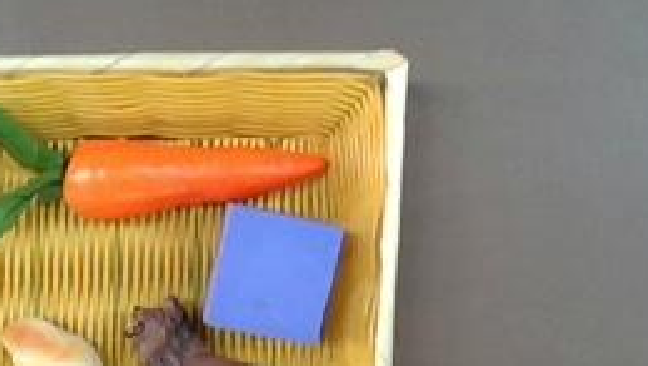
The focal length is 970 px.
From the camera's angle, does the carrot at (111,179) head right if it's pushed away from the purple block at (273,274)?
no
Supposing the image were spun a quarter turn four times, would the purple block at (273,274) lie to the left or right of the carrot at (111,179)?
right
